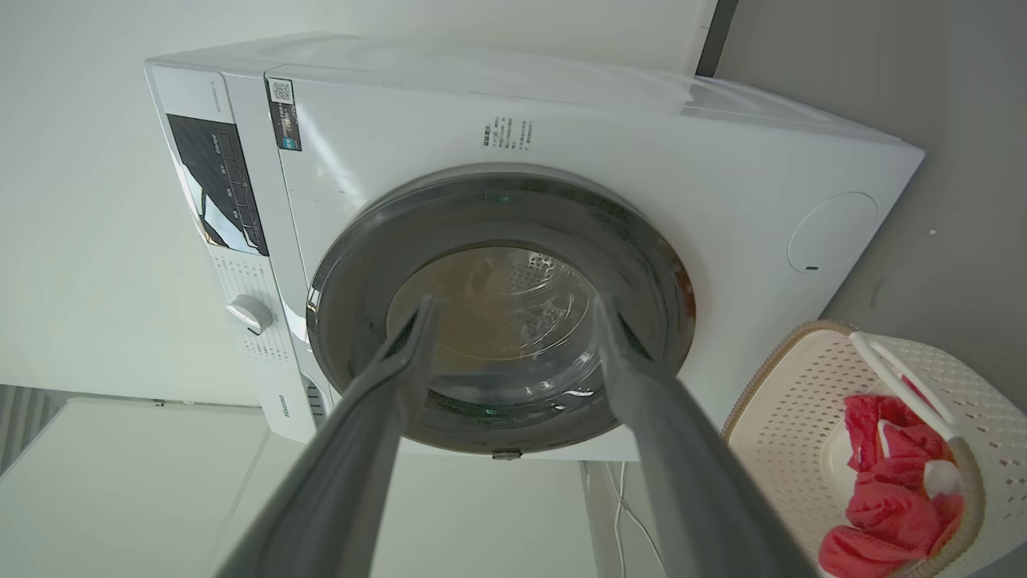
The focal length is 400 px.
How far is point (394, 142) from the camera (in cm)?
39.5
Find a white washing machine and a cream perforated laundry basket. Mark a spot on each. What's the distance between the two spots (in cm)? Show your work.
White washing machine: at (515, 183), depth ≈ 37.7 cm
Cream perforated laundry basket: at (832, 362), depth ≈ 47.4 cm
Offset across the image ≈ 43.5 cm
Depth offset = 47.4 − 37.7 = 9.7 cm
Straight-line distance = √(offset across the image² + depth offset²) = √(43.5² + 9.7²) = 44.6 cm
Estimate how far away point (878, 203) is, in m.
0.46
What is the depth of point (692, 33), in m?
0.85
